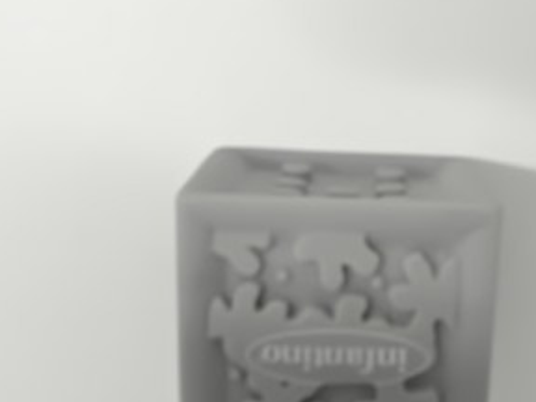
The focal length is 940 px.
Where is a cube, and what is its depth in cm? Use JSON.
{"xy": [337, 274], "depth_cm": 15.8}
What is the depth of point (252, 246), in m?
0.158
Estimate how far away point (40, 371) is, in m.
0.217
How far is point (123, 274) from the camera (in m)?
0.210
